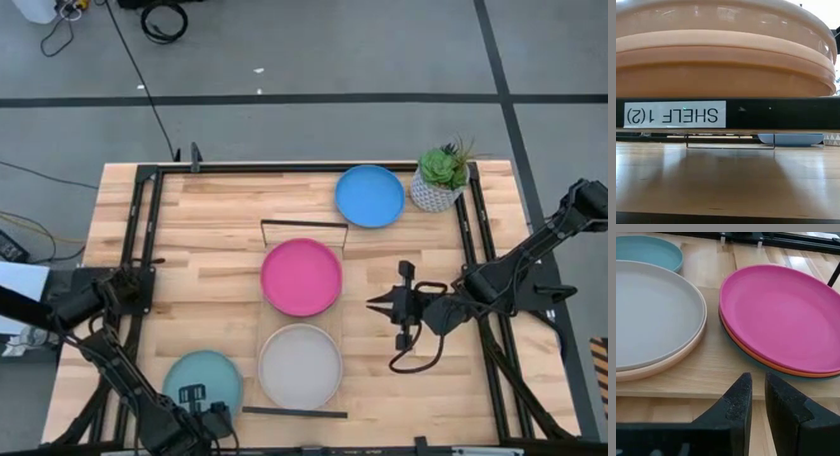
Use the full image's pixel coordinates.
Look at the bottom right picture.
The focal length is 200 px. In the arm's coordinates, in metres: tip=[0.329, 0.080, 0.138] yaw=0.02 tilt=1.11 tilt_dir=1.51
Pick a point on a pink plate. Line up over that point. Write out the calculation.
Pink plate: pixel (792, 316)
Spot straight below the gripper: (730, 455)
Offset right in the image ~ 0.076 m
Offset up in the image ~ 0.170 m
Image right, in the arm's axes = (cos(yaw), sin(yaw)) = (cos(0.02), sin(0.02)) = (1.000, 0.020)
Image up, in the arm's axes = (-sin(yaw), cos(yaw)) = (-0.020, 1.000)
Move = offset right * image right + offset up * image up = 0.076 * (1.000, 0.020) + 0.170 * (-0.020, 1.000) = (0.073, 0.172) m
Goal = tip + move = (0.329, 0.080) + (0.073, 0.172) = (0.402, 0.252) m
Distance to move = sqrt(0.073**2 + 0.172**2) = 0.187 m
Already lined up (within 0.02 m)? 0.187 >= 0.02, so no
